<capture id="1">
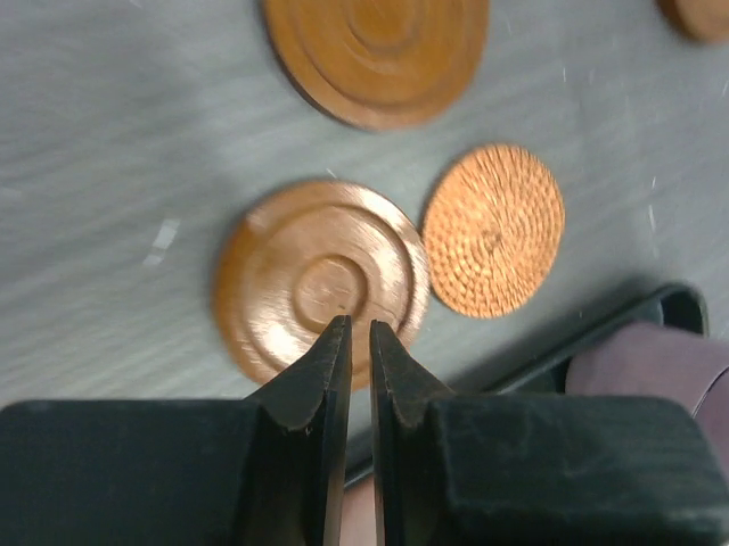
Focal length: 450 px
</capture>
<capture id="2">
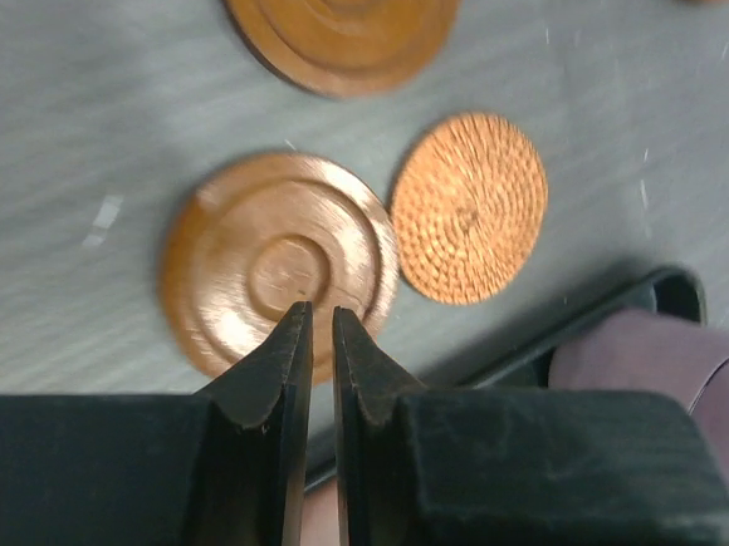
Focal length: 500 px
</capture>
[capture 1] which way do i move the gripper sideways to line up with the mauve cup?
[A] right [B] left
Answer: [A]
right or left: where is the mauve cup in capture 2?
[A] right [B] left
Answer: [A]
